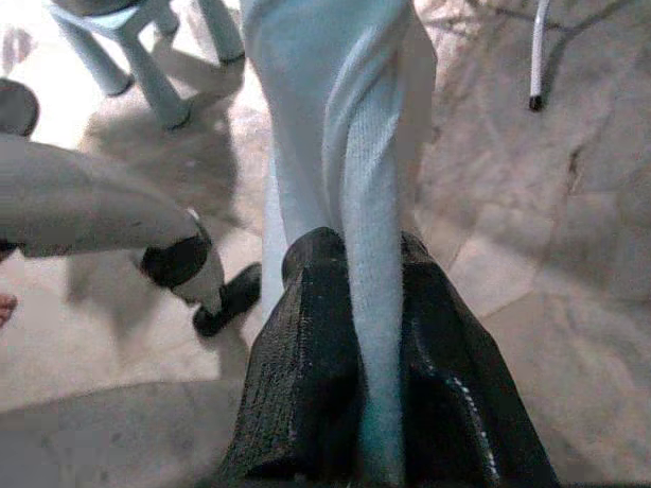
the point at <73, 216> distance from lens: 0.376 m
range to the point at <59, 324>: 0.922 m
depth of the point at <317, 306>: 0.062 m
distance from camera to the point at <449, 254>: 0.892 m
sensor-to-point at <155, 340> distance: 0.887 m
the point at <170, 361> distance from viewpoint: 0.867 m
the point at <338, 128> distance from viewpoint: 0.066 m
